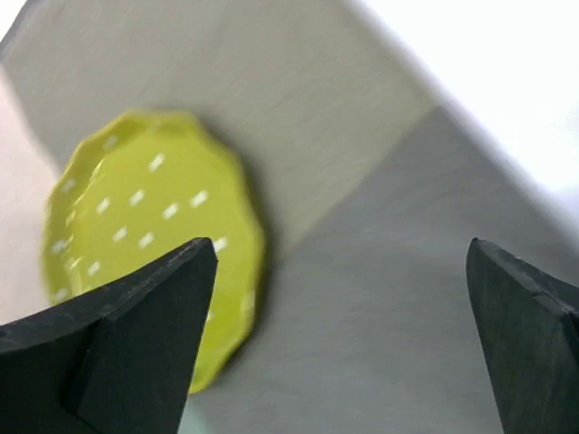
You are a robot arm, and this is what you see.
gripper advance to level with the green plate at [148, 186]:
14 centimetres
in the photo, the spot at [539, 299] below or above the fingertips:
below
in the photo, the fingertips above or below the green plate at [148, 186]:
below
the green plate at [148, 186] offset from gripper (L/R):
14 centimetres to the left
